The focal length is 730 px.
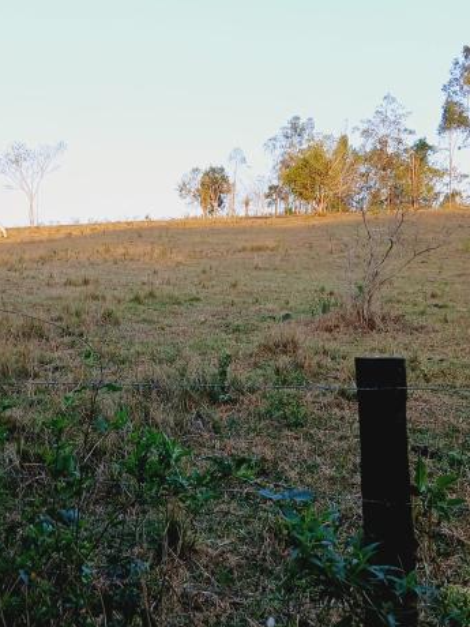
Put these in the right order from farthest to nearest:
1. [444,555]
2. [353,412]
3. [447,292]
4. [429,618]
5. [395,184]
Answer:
[395,184], [447,292], [353,412], [444,555], [429,618]

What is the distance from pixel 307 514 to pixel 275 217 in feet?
176

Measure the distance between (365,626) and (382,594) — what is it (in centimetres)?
12

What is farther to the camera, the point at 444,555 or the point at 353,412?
the point at 353,412

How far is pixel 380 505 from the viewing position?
241cm

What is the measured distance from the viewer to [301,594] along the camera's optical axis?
12.0ft

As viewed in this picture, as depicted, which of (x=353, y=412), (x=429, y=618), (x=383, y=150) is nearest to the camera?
(x=429, y=618)

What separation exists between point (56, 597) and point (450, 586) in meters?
2.26

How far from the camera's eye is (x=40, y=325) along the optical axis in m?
10.8

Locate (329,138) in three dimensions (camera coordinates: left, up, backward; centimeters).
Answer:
(-947, 1781, -7534)

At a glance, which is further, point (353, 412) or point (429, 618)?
point (353, 412)

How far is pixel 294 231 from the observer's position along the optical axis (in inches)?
1526

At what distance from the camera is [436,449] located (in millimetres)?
5877

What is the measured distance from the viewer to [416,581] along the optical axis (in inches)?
87.8

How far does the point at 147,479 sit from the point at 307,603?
1.75 m

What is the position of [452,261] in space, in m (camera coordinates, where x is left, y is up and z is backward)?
(-6.80, 1.64, -23.35)

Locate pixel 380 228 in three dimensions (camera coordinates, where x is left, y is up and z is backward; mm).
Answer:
(-6435, 3775, -32951)

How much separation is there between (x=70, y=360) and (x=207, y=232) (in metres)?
31.7

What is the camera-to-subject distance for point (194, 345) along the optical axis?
33.3 ft

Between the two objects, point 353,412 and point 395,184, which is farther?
point 395,184

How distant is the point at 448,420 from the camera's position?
6.59 m

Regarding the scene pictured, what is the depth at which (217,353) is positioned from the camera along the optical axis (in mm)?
9527

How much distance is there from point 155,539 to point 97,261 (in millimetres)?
21607
